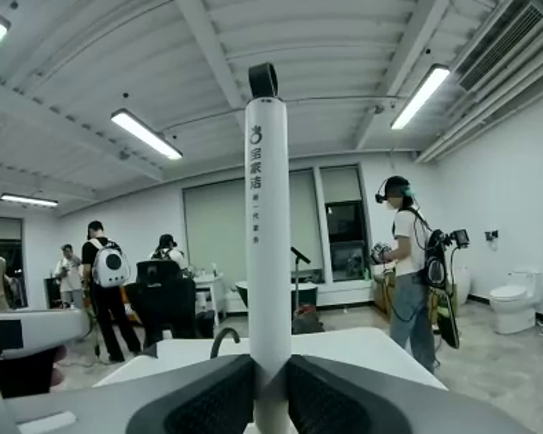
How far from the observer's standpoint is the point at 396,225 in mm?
1278

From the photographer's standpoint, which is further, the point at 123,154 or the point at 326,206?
the point at 326,206

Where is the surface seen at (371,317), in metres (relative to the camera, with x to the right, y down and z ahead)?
(1.400, 1.361, 2.477)

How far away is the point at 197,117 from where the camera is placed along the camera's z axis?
244.0 cm

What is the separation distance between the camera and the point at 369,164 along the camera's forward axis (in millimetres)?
3464

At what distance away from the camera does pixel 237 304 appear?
3.399 meters

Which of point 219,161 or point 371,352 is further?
point 219,161

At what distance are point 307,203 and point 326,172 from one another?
68.2cm

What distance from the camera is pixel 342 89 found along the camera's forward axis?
2213 millimetres

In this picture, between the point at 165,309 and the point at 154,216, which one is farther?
the point at 154,216

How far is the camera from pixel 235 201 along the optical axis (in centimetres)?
378.4

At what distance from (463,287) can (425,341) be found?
1.970 meters

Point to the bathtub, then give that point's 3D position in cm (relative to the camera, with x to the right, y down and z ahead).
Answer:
(384, 356), at (53.2, 63.3, 75.9)

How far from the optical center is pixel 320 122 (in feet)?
9.422

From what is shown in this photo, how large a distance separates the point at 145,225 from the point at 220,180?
1.778 meters

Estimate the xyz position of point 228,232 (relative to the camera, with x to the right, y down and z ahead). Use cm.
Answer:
(-77.2, 27.8, 370.8)

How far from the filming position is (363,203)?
3.464 m

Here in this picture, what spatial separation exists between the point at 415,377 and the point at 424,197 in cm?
356.1
